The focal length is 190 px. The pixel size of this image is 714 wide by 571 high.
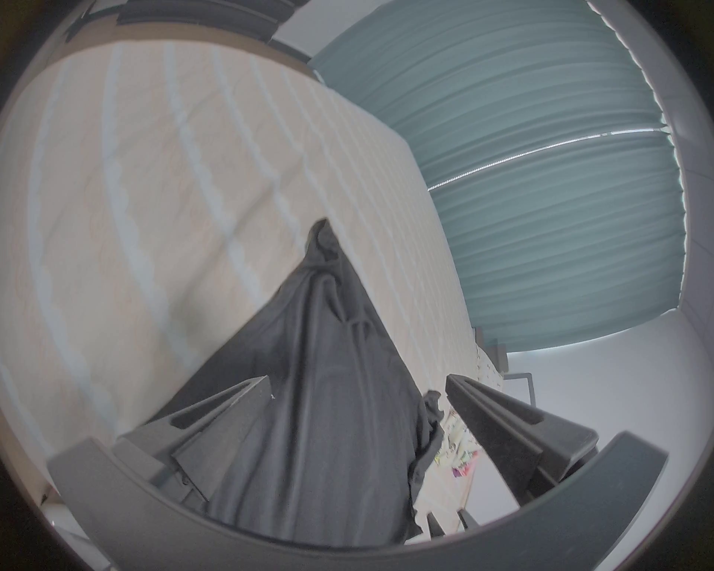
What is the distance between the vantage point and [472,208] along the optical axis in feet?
4.026

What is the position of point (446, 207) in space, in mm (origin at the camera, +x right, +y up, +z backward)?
(679, 592, -1317)

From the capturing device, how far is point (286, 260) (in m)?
0.193

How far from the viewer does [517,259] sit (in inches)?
47.70

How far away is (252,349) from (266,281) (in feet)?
0.206

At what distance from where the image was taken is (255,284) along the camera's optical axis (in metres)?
0.161

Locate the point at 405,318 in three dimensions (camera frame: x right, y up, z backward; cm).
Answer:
(10.2, -6.7, -38.7)

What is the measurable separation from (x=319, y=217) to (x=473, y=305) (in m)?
1.752

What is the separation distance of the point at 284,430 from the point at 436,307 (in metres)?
0.553

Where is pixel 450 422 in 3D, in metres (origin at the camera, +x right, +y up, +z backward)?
(0.300, -0.437, -0.498)

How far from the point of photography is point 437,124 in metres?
1.055

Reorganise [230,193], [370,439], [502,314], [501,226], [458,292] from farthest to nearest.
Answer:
[502,314]
[501,226]
[458,292]
[370,439]
[230,193]

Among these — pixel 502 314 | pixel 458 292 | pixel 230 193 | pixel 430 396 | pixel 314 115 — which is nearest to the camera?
pixel 230 193

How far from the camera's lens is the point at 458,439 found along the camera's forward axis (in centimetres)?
44.8

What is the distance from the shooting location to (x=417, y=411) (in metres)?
0.343

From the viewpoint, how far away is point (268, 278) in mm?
172

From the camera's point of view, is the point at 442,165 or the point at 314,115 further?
the point at 442,165

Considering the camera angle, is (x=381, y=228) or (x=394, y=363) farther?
(x=381, y=228)

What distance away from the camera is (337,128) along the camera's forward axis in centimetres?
34.6

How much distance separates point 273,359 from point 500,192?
1584 mm

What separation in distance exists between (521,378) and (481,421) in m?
1.924

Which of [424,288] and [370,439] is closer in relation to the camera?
[370,439]

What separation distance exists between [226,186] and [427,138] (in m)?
1.526
